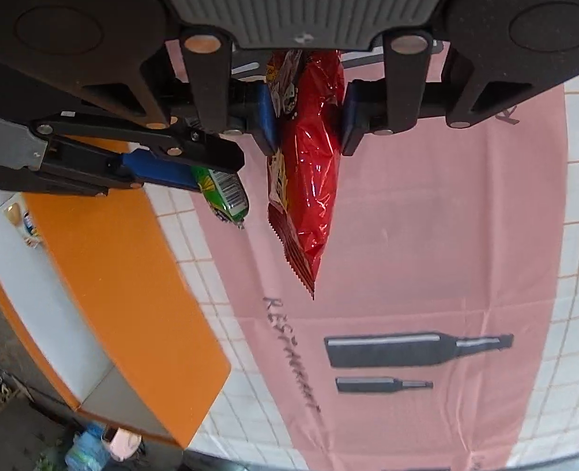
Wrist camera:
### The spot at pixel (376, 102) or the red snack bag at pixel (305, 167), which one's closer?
spot at pixel (376, 102)

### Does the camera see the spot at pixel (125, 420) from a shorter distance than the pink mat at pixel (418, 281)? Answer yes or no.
no

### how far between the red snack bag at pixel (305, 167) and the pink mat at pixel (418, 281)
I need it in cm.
18

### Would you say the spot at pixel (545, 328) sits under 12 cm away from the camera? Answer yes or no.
no

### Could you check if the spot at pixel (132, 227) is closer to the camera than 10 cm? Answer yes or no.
no

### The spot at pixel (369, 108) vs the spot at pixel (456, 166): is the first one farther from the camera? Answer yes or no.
no

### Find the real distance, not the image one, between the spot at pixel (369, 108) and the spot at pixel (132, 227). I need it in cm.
25

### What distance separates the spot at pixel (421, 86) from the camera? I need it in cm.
7

